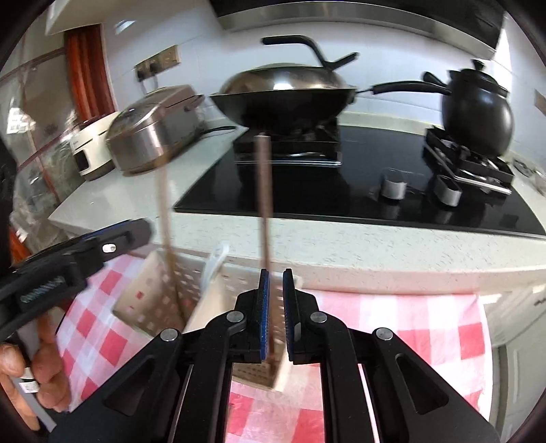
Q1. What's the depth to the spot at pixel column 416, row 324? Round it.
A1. 22 cm

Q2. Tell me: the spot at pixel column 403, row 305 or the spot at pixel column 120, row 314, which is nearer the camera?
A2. the spot at pixel column 120, row 314

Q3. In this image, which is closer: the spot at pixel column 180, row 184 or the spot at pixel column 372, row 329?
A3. the spot at pixel column 372, row 329

